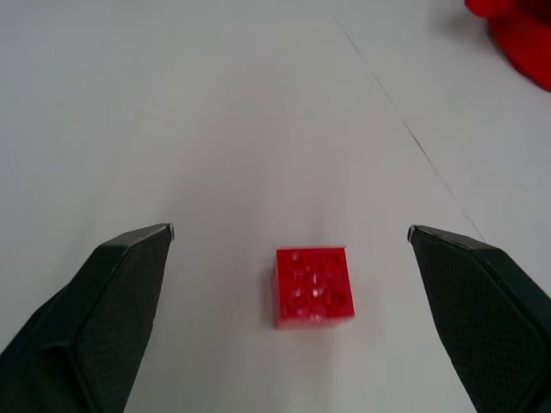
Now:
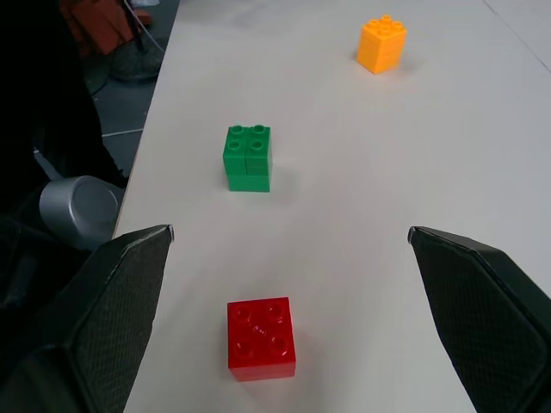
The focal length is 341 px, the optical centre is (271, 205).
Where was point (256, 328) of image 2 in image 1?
moved
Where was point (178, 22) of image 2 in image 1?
out of view
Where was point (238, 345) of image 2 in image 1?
moved
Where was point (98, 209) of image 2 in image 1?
out of view
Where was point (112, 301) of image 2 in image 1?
on the gripper
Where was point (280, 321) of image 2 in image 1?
moved
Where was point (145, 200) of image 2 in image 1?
out of view
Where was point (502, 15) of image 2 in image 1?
out of view
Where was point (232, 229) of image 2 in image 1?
out of view
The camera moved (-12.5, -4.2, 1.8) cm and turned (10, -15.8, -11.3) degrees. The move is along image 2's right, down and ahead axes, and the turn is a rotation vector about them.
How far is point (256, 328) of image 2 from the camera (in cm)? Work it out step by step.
In image 1: it moved, so can't triangulate
Depth ~ 15.5 cm
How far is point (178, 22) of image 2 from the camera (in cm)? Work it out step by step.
In image 1: out of view, so can't triangulate
Depth ~ 42.8 cm
